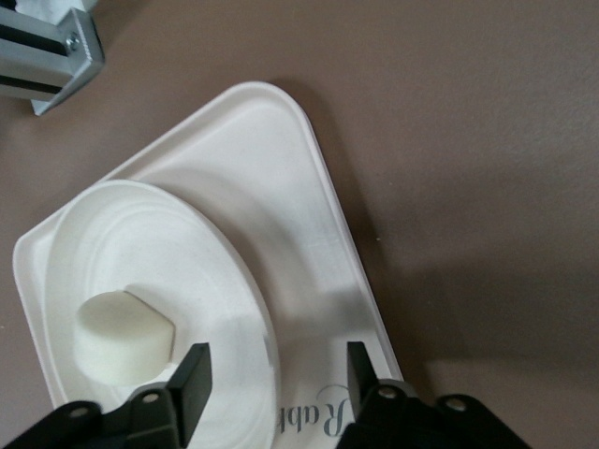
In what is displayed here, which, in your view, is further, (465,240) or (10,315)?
(10,315)

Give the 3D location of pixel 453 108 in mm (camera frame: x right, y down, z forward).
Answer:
(59, -46, 141)

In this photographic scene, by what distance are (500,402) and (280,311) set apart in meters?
0.106

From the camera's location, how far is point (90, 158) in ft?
0.836

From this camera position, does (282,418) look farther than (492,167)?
Yes

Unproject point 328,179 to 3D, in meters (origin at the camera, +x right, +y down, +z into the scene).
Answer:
(0.012, -0.021, 0.165)

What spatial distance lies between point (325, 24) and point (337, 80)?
2.6cm

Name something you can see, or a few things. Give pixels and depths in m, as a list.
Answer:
- bun (121, 337): 0.202 m

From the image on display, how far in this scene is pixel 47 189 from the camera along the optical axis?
286 millimetres

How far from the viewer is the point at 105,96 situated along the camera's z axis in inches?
9.40

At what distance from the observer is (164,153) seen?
0.215 meters

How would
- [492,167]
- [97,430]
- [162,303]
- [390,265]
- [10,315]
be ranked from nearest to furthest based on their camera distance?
[97,430] → [492,167] → [390,265] → [162,303] → [10,315]

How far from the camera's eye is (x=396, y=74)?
0.149 m

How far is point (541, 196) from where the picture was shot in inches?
5.16

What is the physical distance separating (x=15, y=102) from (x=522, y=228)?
366 mm

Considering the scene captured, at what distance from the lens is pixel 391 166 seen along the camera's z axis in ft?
0.510

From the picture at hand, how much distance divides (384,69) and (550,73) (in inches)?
2.36

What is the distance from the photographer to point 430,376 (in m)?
0.159
